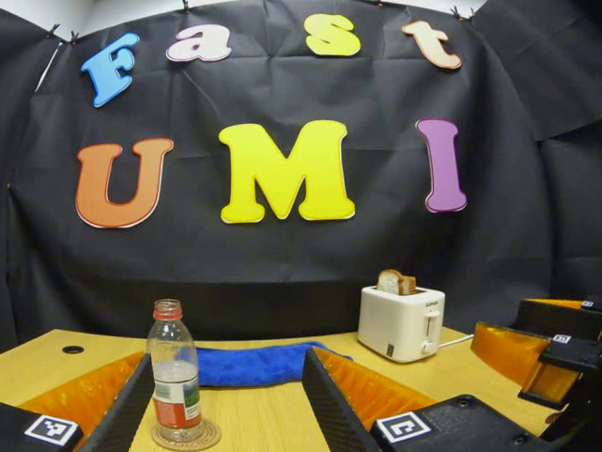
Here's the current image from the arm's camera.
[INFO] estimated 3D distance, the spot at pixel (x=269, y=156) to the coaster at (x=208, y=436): 70.1 cm
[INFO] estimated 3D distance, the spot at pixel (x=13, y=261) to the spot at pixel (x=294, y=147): 90.4 cm
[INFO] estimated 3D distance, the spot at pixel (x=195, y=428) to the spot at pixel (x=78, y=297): 60.8 cm
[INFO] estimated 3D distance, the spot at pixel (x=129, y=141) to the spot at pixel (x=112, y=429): 87.3 cm
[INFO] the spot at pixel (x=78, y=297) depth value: 62.1 cm
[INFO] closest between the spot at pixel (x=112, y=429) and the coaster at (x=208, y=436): The spot at pixel (x=112, y=429)
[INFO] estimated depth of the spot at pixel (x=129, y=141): 73.2 cm
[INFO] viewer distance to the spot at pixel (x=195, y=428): 25.5 cm
